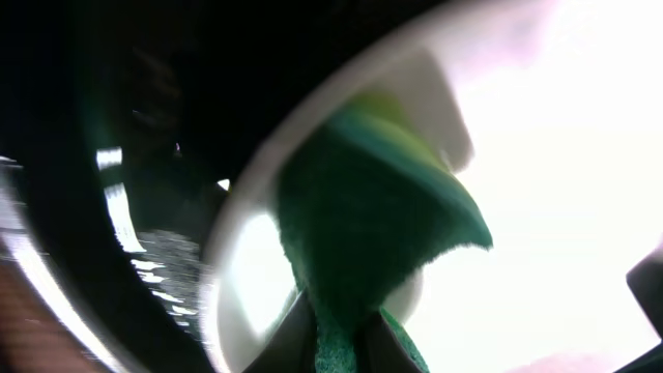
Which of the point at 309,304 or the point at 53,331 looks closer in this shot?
the point at 309,304

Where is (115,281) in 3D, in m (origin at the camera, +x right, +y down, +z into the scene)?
(-0.069, 0.030, 0.106)

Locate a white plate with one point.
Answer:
(559, 155)

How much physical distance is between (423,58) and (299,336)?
0.07 metres

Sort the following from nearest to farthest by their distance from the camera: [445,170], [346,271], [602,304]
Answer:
[346,271], [445,170], [602,304]

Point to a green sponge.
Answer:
(373,217)

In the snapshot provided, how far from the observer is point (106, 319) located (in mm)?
114

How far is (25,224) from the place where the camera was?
3.55 inches

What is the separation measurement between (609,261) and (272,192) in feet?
0.50

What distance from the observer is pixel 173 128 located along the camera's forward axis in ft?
0.27

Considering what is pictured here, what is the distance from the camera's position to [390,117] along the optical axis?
0.09 m

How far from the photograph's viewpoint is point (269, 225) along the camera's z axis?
10.4 cm

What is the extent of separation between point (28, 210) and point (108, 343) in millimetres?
60

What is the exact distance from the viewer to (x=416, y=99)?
0.302 feet

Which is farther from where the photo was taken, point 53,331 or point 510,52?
point 53,331

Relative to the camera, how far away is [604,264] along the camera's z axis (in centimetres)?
14.9

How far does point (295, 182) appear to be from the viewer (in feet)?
0.30

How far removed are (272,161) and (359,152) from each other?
24 mm

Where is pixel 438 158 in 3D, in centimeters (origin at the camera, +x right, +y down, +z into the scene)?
(3.2, -0.9, 10.2)
